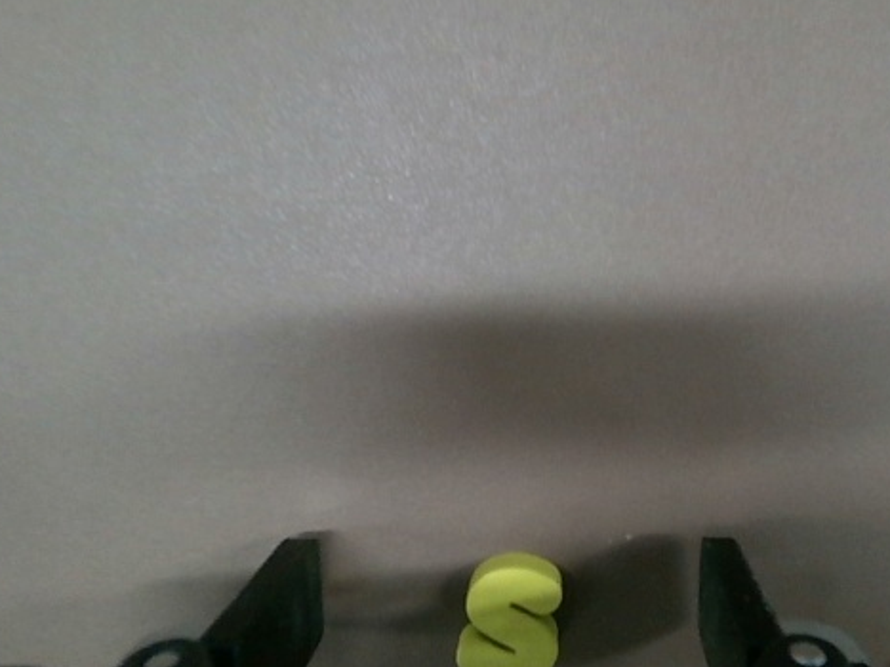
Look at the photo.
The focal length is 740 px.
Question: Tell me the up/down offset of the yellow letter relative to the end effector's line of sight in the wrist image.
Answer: Down: 0.7 centimeters.

